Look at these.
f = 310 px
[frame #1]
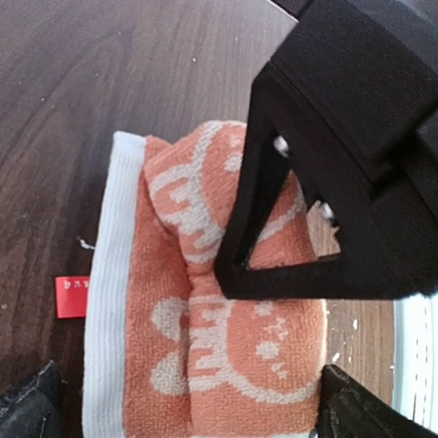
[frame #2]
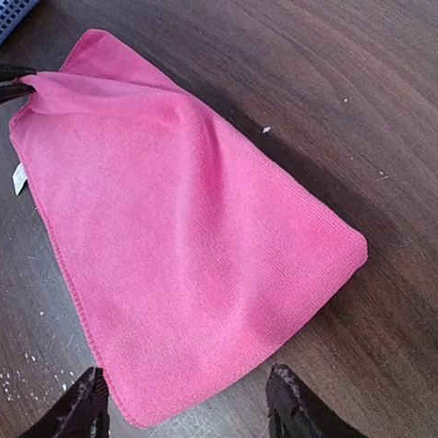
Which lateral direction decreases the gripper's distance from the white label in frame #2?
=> left
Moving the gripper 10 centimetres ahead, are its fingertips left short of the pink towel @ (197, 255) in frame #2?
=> no
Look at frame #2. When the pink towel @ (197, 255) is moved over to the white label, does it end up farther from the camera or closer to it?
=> farther
